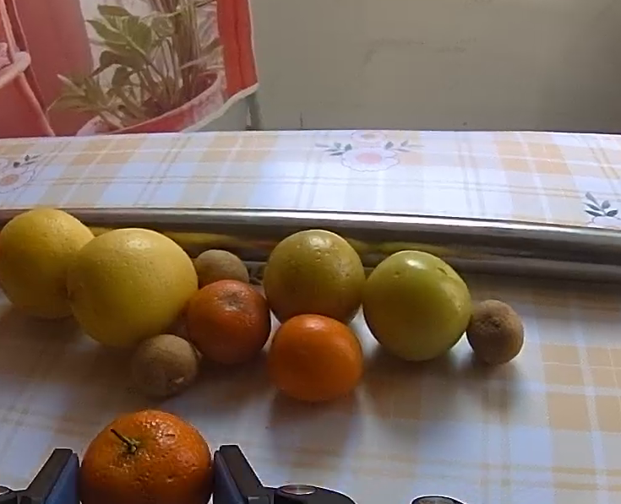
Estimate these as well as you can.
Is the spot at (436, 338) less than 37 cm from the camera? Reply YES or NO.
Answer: YES
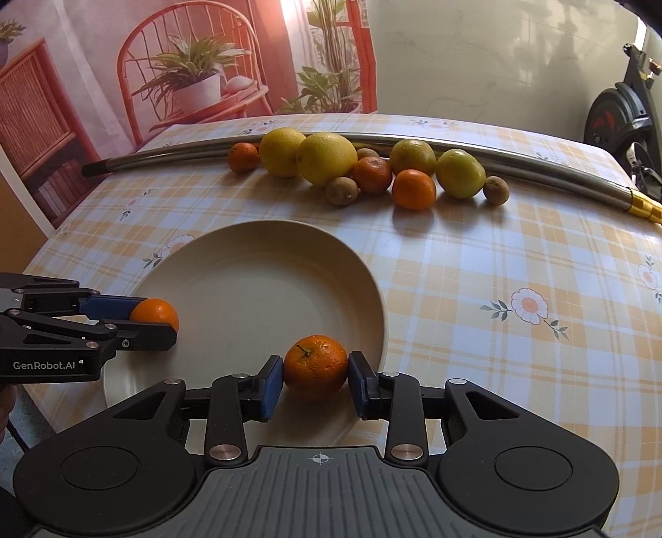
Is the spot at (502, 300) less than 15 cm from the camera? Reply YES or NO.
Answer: NO
